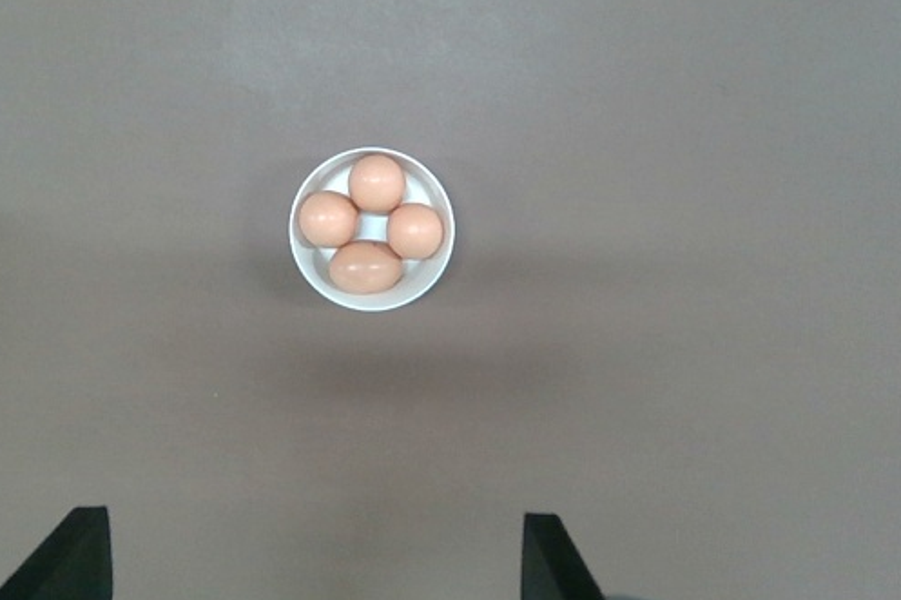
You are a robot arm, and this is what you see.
> Find the left/right offset of the white bowl at x=426, y=278 relative to the tips of the gripper.
(A) 5.7 centimeters right
(B) 5.7 centimeters left
A
> gripper cam: up or down to line up with the white bowl at x=426, y=278?
(A) down
(B) up
B
> Tell me the along-axis distance from the gripper's tips to the white bowl at x=426, y=278.
(A) 36.0 centimeters
(B) 16.4 centimeters
(C) 3.4 centimeters
(D) 7.5 centimeters
A
